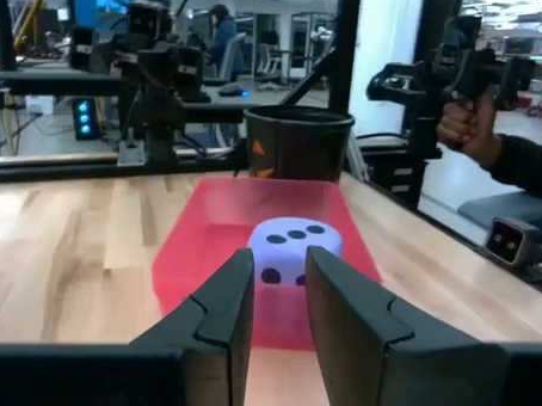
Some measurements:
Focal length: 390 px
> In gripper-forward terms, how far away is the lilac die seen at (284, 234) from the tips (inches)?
8.3
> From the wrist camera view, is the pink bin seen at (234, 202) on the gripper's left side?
yes
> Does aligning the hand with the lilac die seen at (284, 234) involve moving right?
yes
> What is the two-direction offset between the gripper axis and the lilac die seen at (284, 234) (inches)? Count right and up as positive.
(0.9, -3.7)
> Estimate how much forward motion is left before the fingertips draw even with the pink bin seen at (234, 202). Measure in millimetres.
402
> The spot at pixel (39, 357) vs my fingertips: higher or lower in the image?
lower
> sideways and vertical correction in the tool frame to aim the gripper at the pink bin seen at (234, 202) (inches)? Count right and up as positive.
(-1.1, -5.4)
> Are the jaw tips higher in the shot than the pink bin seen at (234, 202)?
no
